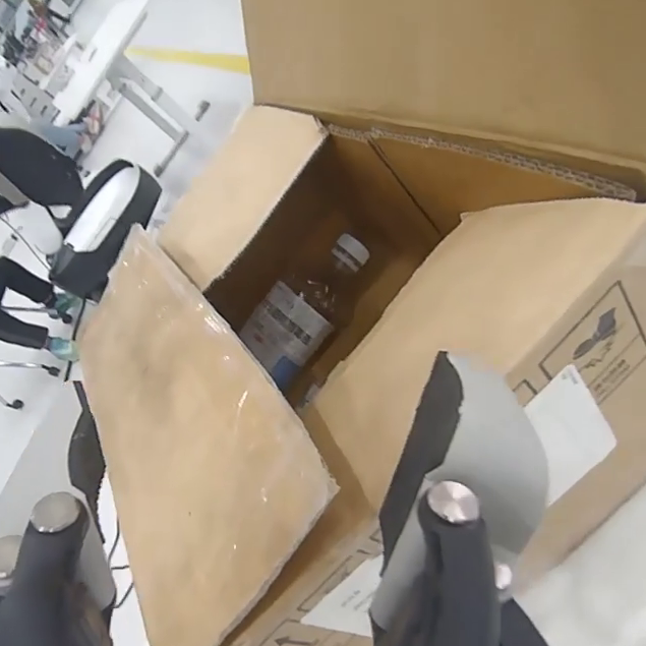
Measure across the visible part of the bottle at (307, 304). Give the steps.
True size ~ 5.8 cm
Edges: (280, 280), (336, 330)
Apparent size = sqrt((336 - 280)**2 + (330 - 280)**2) = 75 px
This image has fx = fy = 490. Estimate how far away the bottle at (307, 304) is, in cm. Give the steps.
Depth = focal length * true size / apparent size = 490 * 5.8 / 75 = 37.9 cm
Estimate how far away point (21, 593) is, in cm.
7.3
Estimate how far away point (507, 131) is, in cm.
17.1
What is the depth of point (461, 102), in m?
0.18
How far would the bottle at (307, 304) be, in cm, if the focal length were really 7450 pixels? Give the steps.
Depth = focal length * true size / apparent size = 7450 * 5.8 / 75 = 576.1 cm
